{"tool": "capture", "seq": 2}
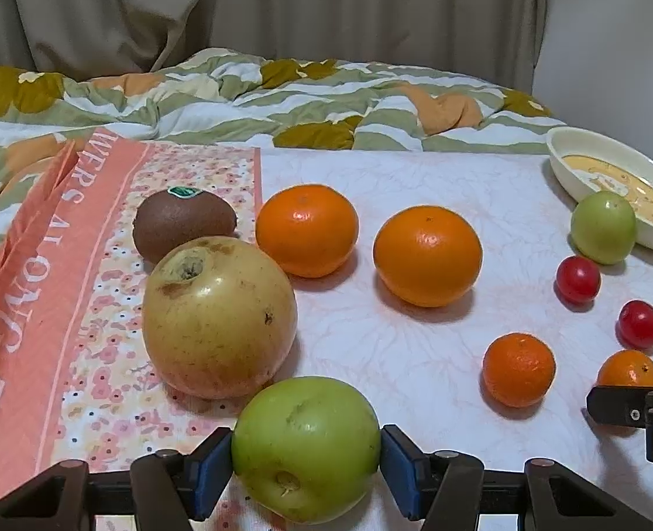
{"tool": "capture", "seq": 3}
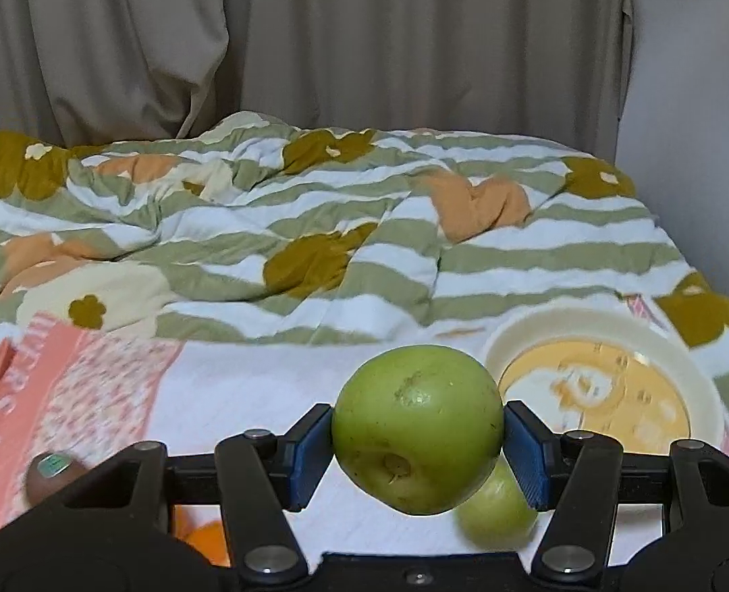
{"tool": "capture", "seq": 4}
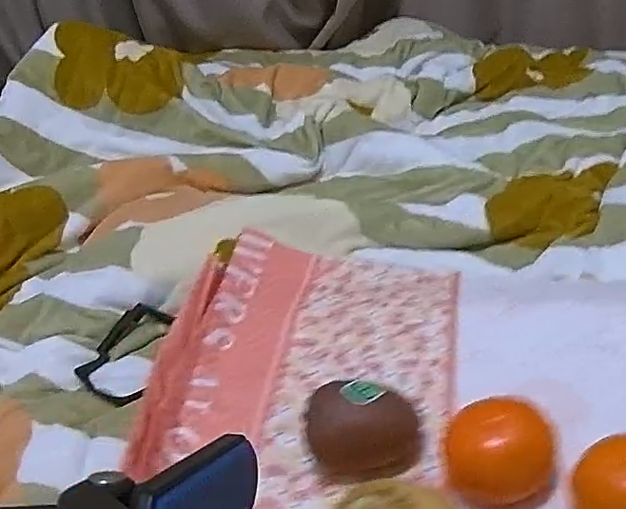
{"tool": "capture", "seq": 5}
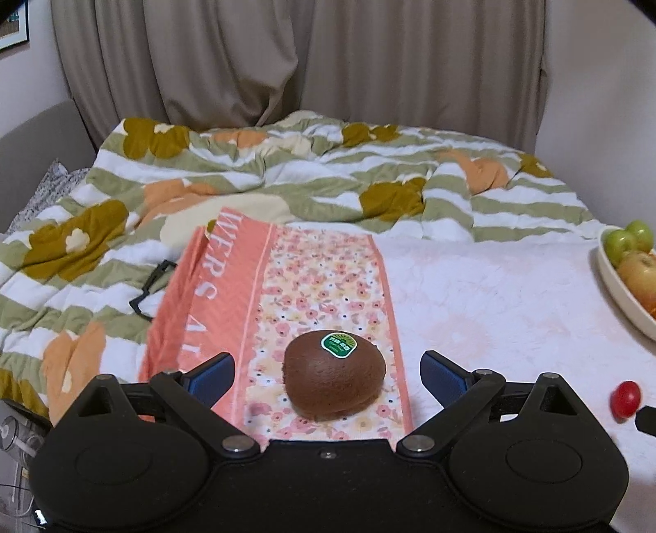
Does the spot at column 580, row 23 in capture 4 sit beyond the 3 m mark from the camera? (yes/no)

No

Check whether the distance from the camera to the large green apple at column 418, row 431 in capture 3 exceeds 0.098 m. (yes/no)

Yes

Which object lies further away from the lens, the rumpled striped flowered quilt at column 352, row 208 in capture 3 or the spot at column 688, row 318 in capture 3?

The rumpled striped flowered quilt at column 352, row 208 in capture 3

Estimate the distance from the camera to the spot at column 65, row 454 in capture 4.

About 0.672 m

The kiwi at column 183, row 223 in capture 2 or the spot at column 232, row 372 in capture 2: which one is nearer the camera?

The spot at column 232, row 372 in capture 2

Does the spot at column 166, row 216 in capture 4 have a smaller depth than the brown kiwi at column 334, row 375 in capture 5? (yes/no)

No

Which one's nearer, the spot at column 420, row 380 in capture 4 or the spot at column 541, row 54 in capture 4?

The spot at column 420, row 380 in capture 4

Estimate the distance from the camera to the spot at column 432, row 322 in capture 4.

About 0.472 m

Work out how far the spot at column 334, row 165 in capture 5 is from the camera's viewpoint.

About 0.835 m

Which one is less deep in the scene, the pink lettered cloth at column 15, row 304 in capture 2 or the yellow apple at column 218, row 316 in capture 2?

The yellow apple

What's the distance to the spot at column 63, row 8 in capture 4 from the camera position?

About 1.529 m

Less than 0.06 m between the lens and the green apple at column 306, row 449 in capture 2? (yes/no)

No

